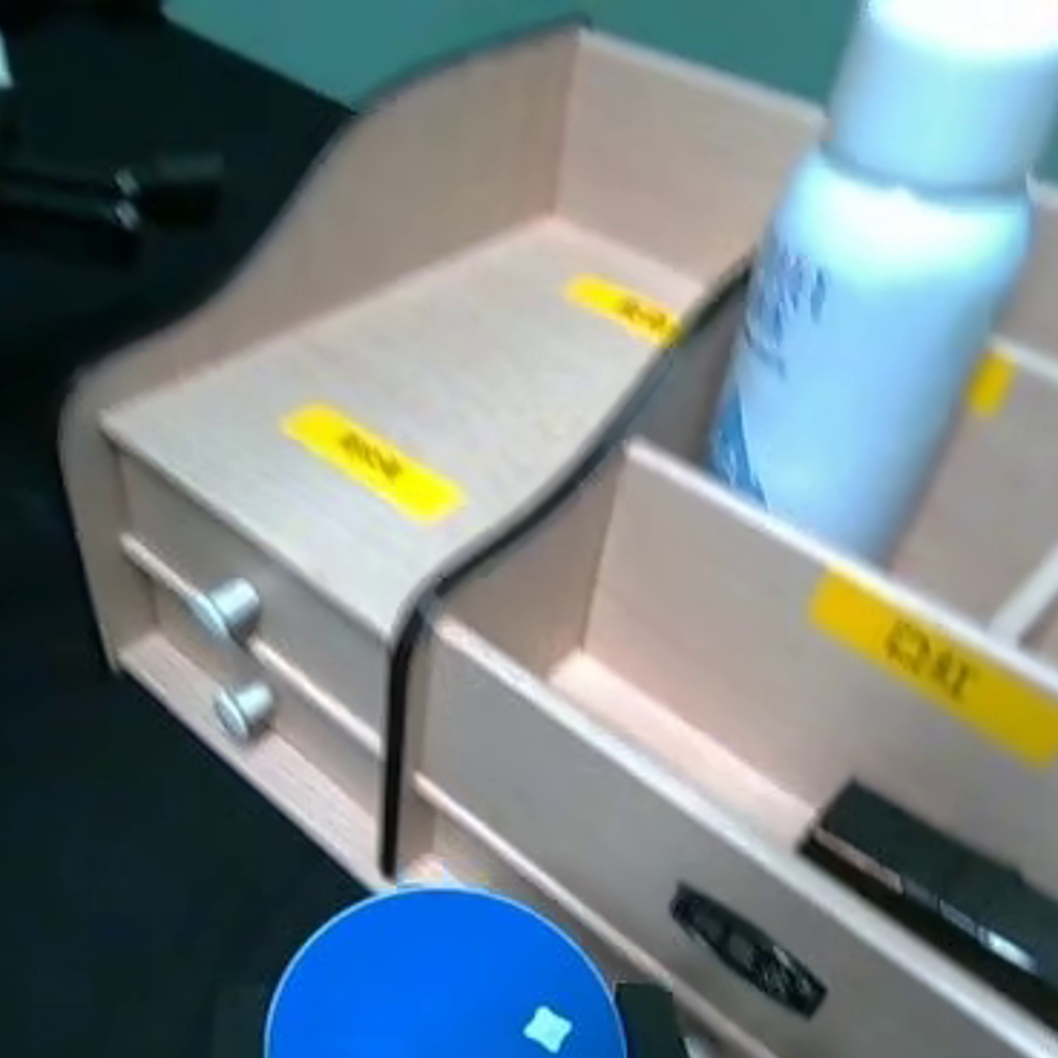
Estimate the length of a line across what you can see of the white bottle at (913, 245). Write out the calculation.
Physical size ≈ 4.1 cm
Opposite edges: (786, 194), (1010, 285)
Size in the image = √((1010 - 786)² + (285 - 194)²) = 242 px
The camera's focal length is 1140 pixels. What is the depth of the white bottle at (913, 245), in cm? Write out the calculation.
Depth = focal length × physical size / size in the image = 1140 × 4.1 / 242 = 19.3 cm
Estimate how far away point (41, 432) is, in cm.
41.0
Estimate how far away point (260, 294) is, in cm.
28.9
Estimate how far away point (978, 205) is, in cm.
18.4
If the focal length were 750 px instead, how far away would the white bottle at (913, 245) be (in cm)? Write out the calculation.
Depth = focal length × physical size / size in the image = 750 × 4.1 / 242 = 12.7 cm
